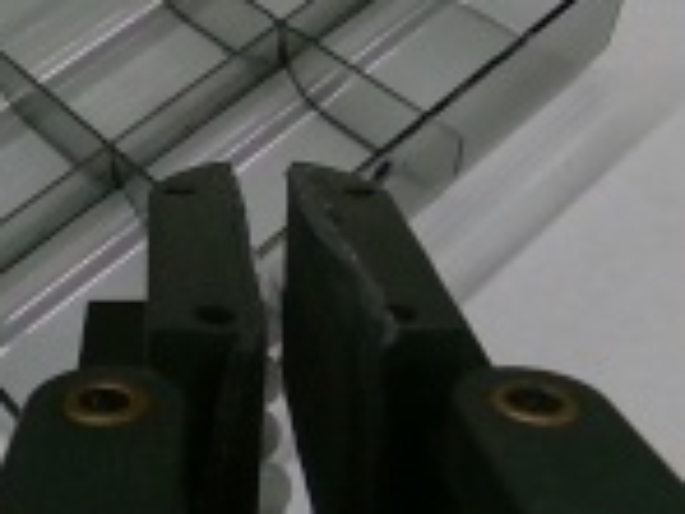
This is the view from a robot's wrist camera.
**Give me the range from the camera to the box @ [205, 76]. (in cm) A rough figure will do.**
26 centimetres

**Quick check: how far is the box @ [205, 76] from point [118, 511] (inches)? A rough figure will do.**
8 inches

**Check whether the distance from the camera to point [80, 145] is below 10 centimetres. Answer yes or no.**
no

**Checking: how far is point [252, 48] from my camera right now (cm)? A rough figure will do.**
27 centimetres

